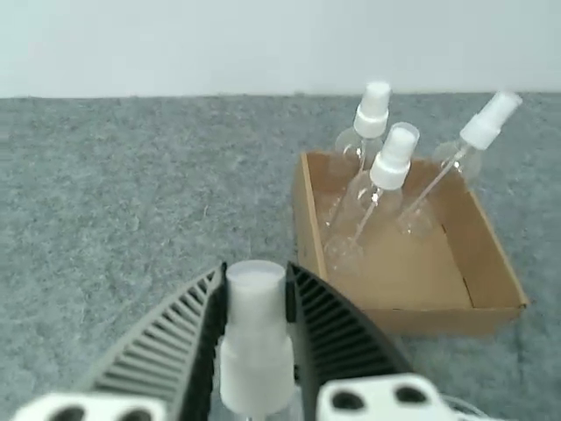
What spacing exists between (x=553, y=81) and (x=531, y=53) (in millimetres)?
82

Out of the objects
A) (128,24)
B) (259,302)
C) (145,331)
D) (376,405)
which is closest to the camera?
(376,405)

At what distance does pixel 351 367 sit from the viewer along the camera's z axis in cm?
8.4

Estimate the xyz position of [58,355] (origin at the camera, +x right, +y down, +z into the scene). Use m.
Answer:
(-0.159, 0.102, 0.286)

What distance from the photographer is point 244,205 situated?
0.398 m

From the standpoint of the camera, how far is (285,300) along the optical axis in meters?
0.127

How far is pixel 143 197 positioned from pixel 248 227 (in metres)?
0.108

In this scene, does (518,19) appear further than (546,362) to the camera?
Yes

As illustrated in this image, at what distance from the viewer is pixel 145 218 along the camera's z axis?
0.372m

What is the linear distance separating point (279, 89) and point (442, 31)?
0.232m

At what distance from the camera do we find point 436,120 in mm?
520

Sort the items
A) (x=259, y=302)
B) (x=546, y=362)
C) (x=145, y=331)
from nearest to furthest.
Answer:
(x=145, y=331), (x=259, y=302), (x=546, y=362)

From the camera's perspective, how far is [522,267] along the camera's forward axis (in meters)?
0.383

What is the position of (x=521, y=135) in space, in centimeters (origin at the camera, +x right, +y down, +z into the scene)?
(31.4, -10.1, 51.3)

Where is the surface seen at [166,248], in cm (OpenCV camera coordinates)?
(-10.0, 3.1, 35.3)

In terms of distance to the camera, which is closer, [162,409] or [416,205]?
[162,409]

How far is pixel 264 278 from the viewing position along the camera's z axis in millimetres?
125

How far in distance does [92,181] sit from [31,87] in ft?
0.638

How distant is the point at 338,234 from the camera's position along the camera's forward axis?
1.251ft

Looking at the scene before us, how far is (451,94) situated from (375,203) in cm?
33.3

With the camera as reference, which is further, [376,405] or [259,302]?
[259,302]

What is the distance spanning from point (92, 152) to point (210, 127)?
13.3 centimetres

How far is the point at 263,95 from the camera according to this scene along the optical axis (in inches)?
20.65
